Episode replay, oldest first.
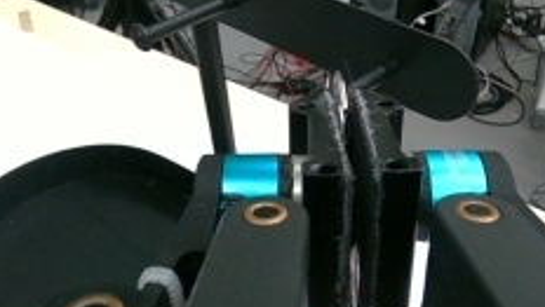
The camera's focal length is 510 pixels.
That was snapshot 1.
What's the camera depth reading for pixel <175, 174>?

34.3 cm

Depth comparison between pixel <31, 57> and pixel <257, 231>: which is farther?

pixel <31, 57>

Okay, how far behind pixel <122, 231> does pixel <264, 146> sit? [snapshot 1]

7.3 cm

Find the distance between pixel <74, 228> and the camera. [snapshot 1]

34.2 cm

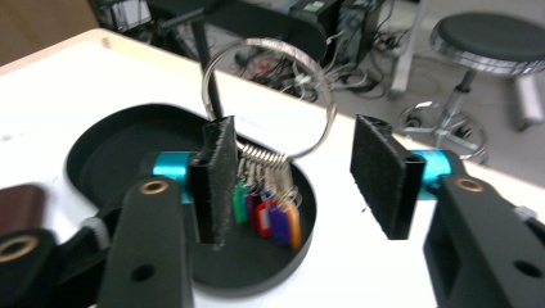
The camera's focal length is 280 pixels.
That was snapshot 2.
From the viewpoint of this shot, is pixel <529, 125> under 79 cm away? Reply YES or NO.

NO

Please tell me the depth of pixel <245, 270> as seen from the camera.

24.0 cm

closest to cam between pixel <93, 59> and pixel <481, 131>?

pixel <93, 59>

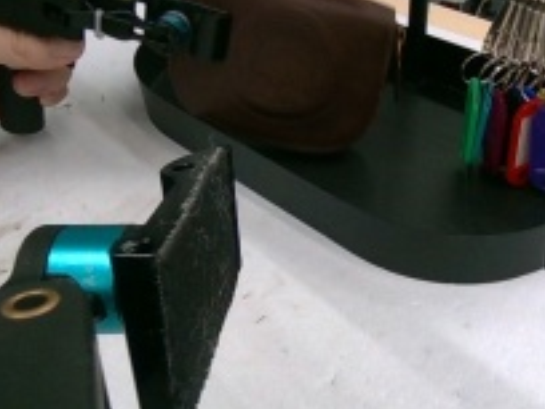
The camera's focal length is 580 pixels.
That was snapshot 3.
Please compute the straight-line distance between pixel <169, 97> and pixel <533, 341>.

26.6 cm

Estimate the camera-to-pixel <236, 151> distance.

29.5 cm

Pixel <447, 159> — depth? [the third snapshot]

30.8 cm

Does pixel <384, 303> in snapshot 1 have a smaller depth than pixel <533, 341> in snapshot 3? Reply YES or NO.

YES

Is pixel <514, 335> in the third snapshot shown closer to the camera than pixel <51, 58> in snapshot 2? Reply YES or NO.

YES

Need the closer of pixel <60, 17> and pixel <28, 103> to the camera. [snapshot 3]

pixel <60, 17>

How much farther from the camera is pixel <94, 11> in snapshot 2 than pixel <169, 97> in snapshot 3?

125.2 cm

